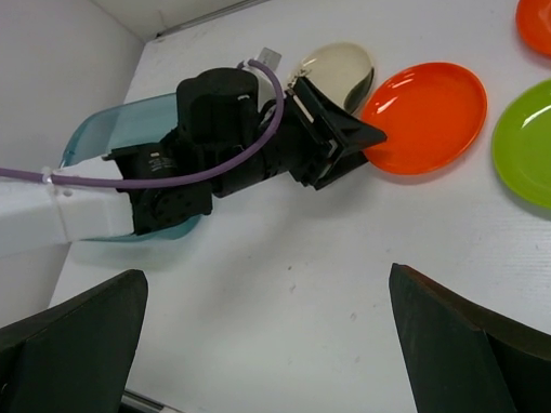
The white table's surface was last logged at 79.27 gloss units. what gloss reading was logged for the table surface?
The table surface was logged at 79.27 gloss units.
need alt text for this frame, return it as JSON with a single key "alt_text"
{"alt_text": "A robot arm with a black gripper reaches toward an orange plate on a white table, with other plates and a teal bin nearby."}
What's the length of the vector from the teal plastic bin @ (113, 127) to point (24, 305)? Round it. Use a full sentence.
Going straight from the teal plastic bin @ (113, 127) to point (24, 305) covers 15 in.
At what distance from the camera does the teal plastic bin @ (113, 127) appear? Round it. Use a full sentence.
From where the picture was taken, the teal plastic bin @ (113, 127) is about 33 in away.
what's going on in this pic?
A white and black robot arm with a purple cable is at an orange plate on a white tabletop, with more plates and a translucent teal bin around it.
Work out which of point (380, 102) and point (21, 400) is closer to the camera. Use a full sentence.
Of the two, point (380, 102) and point (21, 400), the one nearest the camera is point (21, 400).
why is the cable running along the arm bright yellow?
It's purple, not yellow.
